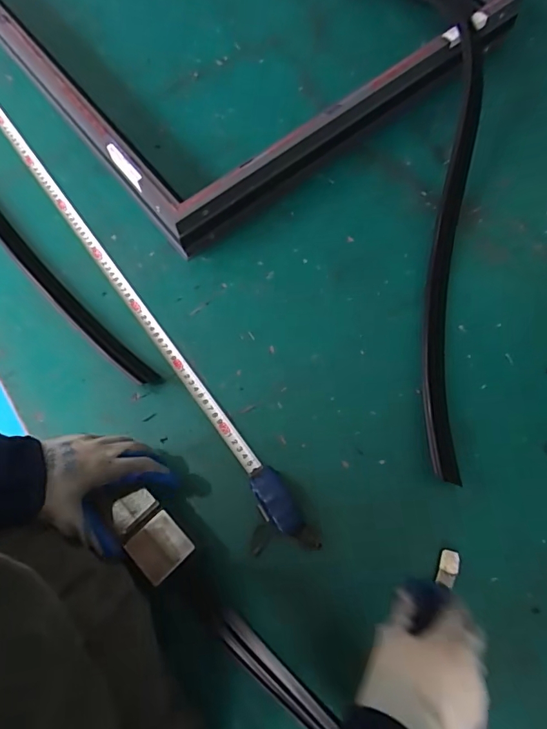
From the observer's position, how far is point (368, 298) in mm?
598

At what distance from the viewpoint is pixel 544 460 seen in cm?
52.1

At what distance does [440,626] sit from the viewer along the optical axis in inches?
13.85

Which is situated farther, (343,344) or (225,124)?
(225,124)

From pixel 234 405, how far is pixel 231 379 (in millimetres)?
33

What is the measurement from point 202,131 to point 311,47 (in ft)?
0.749

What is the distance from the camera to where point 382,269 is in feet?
2.006

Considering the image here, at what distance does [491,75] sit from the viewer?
707 mm

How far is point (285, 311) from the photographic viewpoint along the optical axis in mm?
597

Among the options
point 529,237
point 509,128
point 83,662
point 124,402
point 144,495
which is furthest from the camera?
point 509,128

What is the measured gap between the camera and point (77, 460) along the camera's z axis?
41.7 cm

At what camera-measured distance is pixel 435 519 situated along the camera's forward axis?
0.502 meters

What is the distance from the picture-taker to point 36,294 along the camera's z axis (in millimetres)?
617

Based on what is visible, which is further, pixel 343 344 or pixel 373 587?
pixel 343 344

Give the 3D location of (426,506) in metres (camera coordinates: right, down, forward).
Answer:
(0.164, 0.151, 0.507)

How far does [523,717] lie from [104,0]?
1170 mm

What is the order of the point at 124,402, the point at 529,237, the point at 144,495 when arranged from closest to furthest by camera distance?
the point at 144,495
the point at 124,402
the point at 529,237

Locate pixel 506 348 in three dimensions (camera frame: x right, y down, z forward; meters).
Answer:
(0.284, -0.020, 0.578)

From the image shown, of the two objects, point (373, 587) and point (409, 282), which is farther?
point (409, 282)

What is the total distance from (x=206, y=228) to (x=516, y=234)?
40.6 cm

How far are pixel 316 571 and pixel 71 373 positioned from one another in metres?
0.367

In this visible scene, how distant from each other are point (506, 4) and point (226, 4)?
1.428ft

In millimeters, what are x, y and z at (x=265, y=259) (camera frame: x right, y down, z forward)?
(-11, -138, 622)
